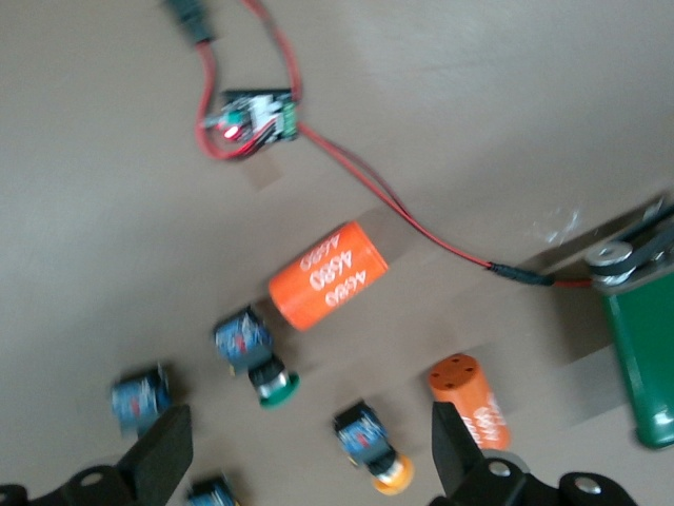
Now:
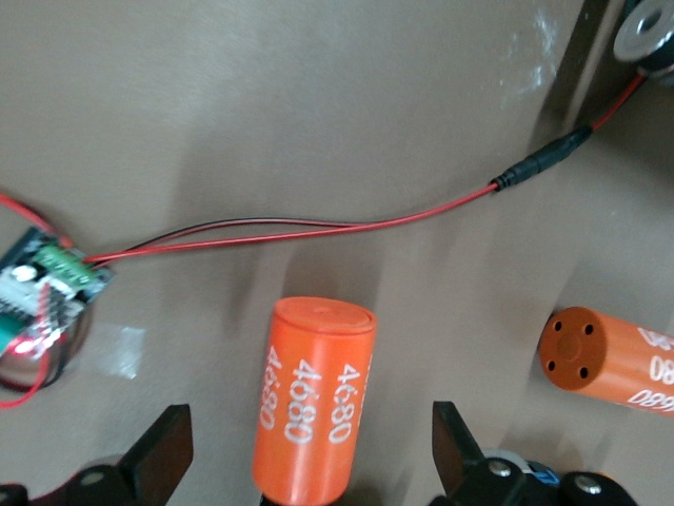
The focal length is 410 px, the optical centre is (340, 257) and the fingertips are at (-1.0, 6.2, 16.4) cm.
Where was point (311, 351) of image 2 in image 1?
[357, 251]
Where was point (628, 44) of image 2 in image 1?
[593, 254]
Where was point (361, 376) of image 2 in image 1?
[363, 284]
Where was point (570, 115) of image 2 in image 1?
[550, 269]
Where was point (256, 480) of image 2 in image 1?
[274, 285]
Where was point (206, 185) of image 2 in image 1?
[373, 143]
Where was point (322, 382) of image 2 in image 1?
[348, 269]
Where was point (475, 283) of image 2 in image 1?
[438, 302]
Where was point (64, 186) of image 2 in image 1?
[320, 82]
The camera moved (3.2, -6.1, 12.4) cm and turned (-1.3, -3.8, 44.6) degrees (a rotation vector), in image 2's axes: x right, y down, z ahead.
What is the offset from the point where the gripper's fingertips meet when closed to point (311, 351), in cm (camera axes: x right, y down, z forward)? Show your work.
Same point in image 1: (357, 251)
Lens distortion: small
Without the rotation = (357, 251) rotated by (1.3, 3.8, -44.6) degrees = (369, 222)
Parallax in y = 222 - 351 = -129 px
Pixels from centre = 222 - 257 = -35 px
Depth = (focal length * move down - pixels from centre * move ahead) / parallax = (410 * (-6.1) - (-35) * 12.4) / (-129) = (-2501 - (-434)) / (-129) = -2067 / (-129) = 16.0 cm
Right of the camera = (x - centre x) * depth / focal length = (311 - 340) * 16.0 / 410 = -1.1 cm
Down from the camera = (y - centre y) * depth / focal length = (351 - 257) * 16.0 / 410 = 3.7 cm
Offset = (right, down, depth) - fingertips = (-1.1, 3.7, 16.0) - (-1.0, 6.2, 16.4) = (-0.1, -2.5, -0.4) cm
If I closed now, would that point be between the fingertips? no
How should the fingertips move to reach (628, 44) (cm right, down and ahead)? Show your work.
Same point in image 1: (593, 254)
Lens distortion: small
Without the rotation = (593, 254) rotated by (1.3, 3.8, -44.6) degrees = (548, 50)
Parallax in x = 548 - 628 = -80 px
Pixels from centre = 548 - 340 = 208 px
Depth = (focal length * move right - pixels from centre * move ahead) / parallax = (410 * 3.2 - 208 * 12.4) / (-80) = (1312 - 2579.2) / (-80) = -1267.2 / (-80) = 15.8 cm
Right of the camera ~ 11.2 cm
Down from the camera ~ -8.3 cm
Offset = (right, down, depth) - fingertips = (11.2, -8.3, 15.8) - (-1.0, 6.2, 16.4) = (12.2, -14.5, -0.6) cm
If I closed now, would that point be between the fingertips? no
